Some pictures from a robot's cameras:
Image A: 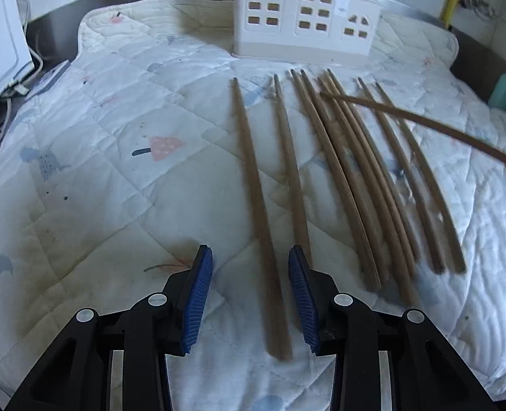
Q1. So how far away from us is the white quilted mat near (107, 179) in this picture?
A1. 15.2cm

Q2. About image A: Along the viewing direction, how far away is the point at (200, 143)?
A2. 17.6cm

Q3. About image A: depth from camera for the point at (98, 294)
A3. 10.8cm

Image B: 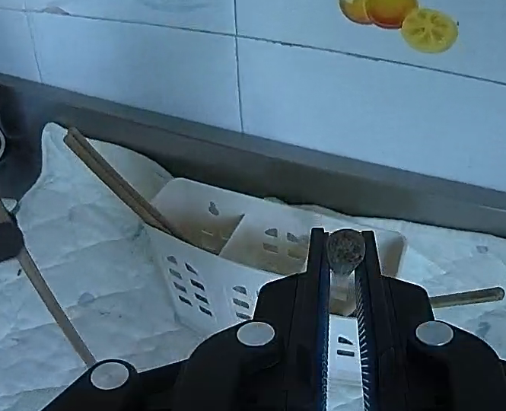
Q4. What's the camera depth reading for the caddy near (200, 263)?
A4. 34.4cm

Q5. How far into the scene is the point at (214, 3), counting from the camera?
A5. 40.3cm

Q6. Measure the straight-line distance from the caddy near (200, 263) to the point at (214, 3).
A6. 23.4cm

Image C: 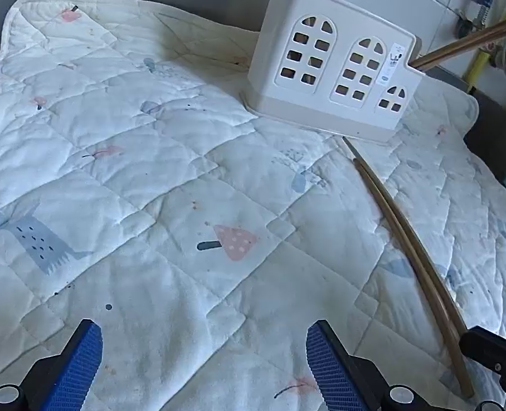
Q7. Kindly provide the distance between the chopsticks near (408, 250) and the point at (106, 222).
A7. 21.9cm

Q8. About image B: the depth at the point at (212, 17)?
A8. 41.4cm

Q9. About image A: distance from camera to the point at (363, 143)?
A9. 18.0cm

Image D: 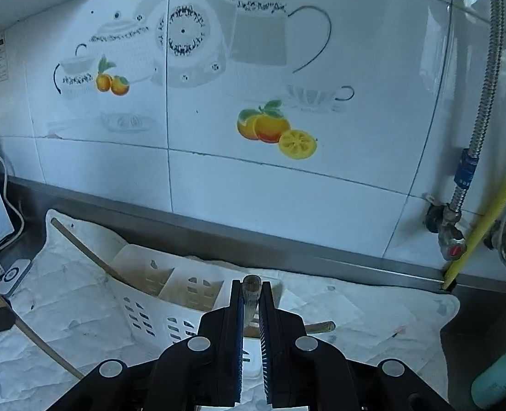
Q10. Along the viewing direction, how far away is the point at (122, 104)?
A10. 35.9cm

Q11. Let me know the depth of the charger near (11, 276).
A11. 38.2cm

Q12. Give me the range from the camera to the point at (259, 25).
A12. 27.1cm

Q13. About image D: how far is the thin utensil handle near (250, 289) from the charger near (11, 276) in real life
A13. 53.9cm

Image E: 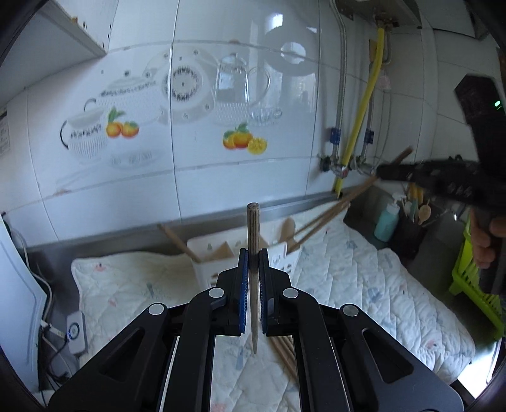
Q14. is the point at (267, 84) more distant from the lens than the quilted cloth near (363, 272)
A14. no

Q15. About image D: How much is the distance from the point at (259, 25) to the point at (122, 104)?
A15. 22.0cm

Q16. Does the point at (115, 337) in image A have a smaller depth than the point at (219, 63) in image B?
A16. yes

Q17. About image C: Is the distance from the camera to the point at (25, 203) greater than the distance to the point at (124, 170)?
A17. no

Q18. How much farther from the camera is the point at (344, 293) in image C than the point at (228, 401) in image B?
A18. 13.3cm

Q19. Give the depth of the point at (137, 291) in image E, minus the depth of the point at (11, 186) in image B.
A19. -30.4cm

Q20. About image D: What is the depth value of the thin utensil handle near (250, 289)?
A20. 12.1cm

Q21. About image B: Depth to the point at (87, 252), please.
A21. 52.2cm

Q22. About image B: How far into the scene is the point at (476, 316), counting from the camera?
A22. 42.0cm

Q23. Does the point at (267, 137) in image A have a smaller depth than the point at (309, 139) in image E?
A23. yes

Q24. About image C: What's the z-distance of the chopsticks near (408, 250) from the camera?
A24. 25.2cm

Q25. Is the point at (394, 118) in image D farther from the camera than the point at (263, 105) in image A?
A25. yes

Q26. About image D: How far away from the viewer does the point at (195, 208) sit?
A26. 42.2cm

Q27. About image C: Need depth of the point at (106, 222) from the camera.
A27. 18.1cm

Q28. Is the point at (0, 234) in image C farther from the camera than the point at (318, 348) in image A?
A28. yes

